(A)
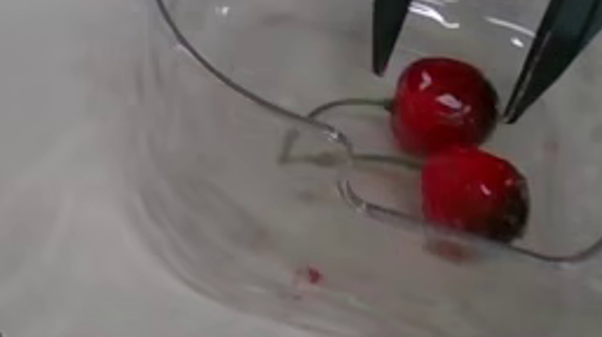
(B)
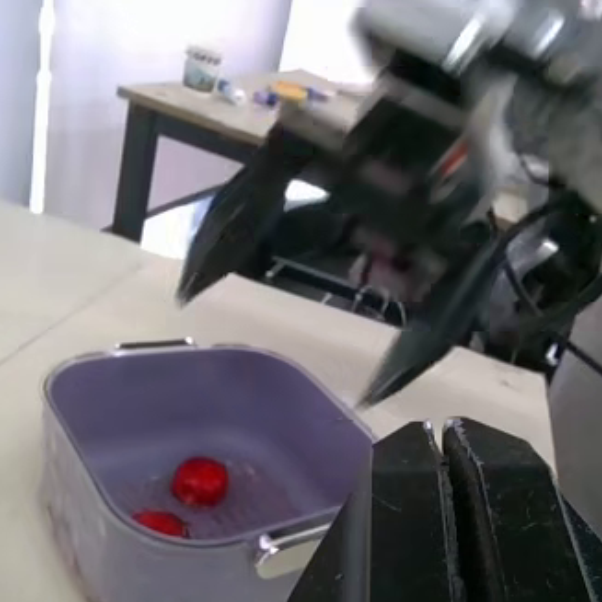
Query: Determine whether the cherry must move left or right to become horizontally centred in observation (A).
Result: left
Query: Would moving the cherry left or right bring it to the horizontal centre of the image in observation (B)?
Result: right
